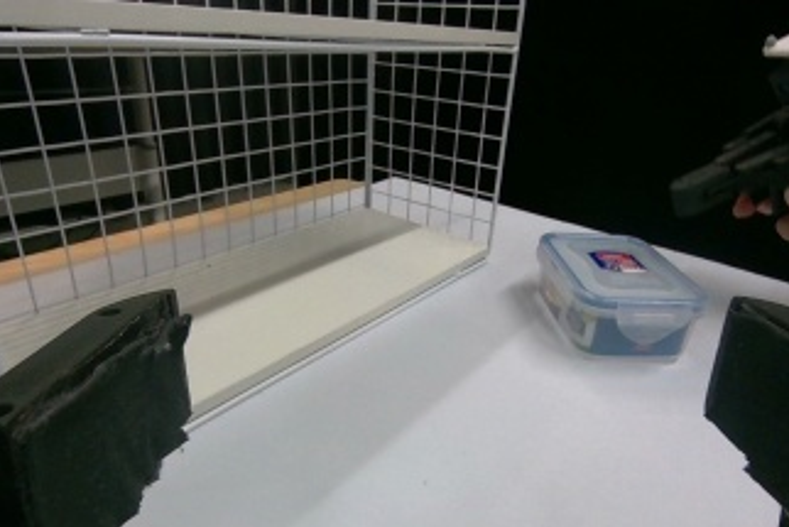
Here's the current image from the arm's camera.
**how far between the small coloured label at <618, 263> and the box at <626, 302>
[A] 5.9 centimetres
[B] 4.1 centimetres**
A

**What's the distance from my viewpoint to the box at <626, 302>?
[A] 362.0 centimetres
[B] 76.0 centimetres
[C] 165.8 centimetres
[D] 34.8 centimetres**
D

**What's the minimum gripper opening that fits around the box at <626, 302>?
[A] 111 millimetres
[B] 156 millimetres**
A

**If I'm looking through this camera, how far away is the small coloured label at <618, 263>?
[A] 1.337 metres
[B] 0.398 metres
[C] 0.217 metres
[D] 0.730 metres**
B

